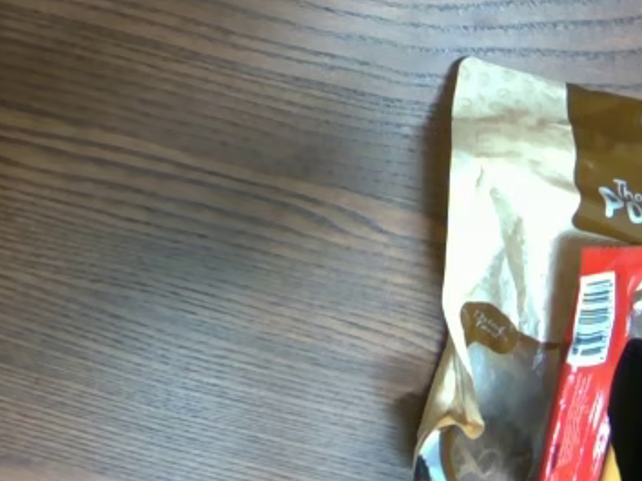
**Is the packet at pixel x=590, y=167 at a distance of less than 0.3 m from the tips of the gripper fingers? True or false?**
True.

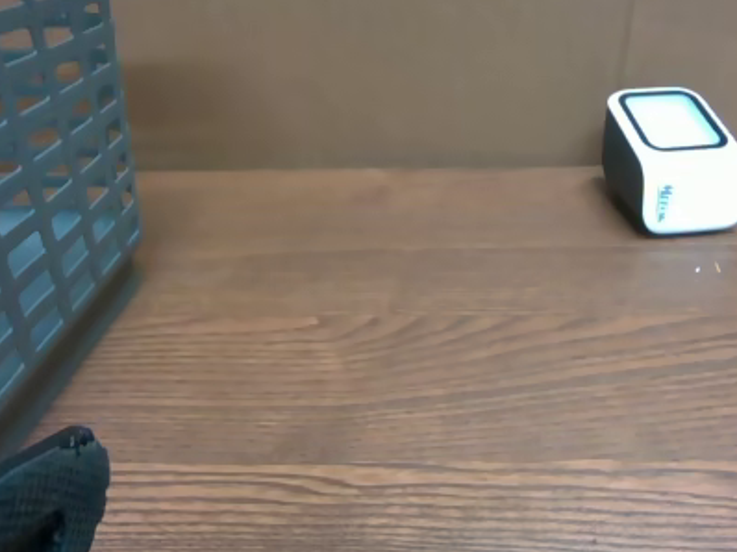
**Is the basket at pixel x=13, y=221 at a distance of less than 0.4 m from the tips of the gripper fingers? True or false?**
True.

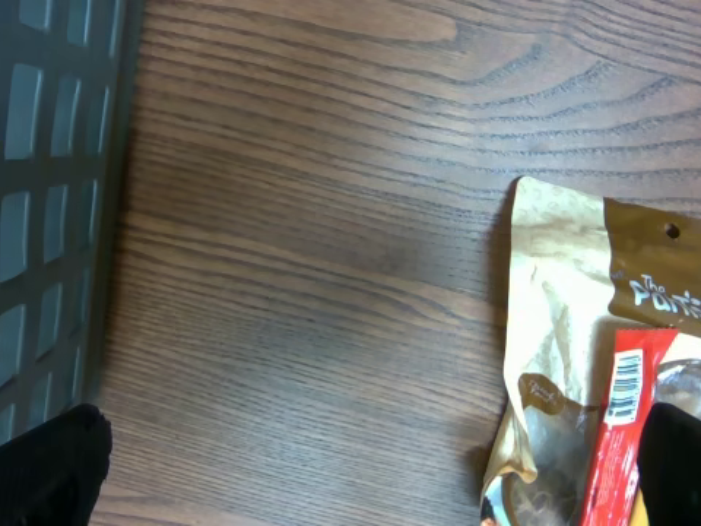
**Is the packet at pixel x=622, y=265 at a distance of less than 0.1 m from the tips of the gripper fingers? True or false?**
False.

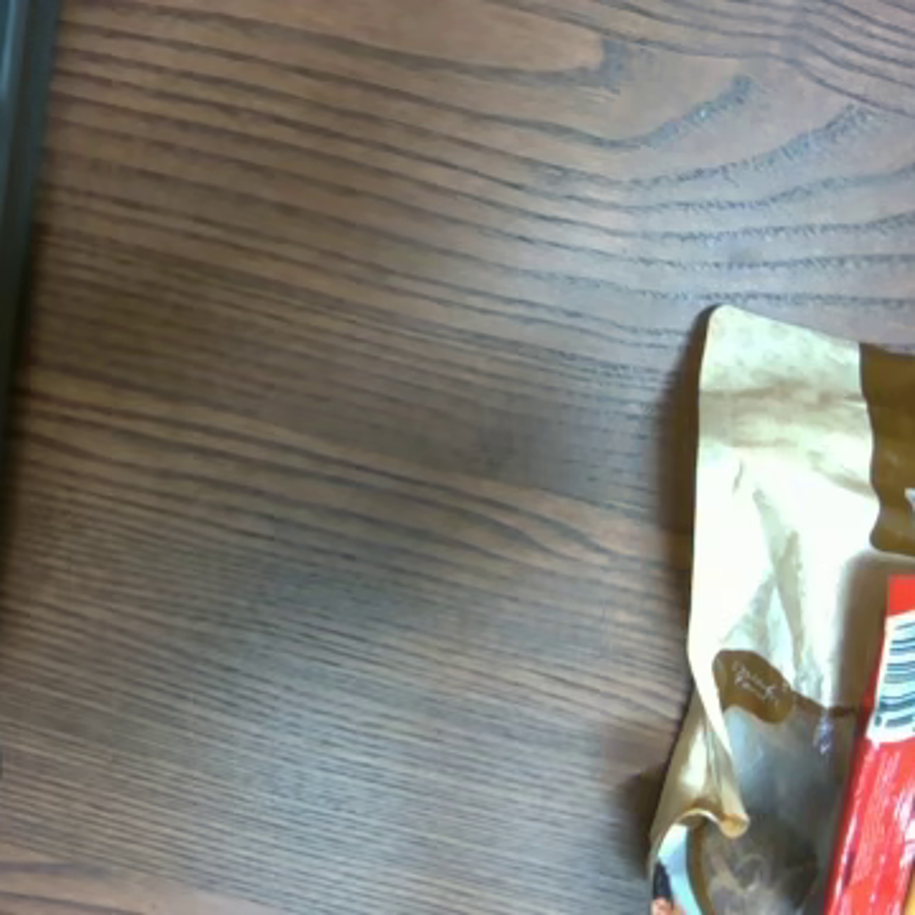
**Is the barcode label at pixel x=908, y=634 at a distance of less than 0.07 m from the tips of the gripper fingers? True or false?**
False.

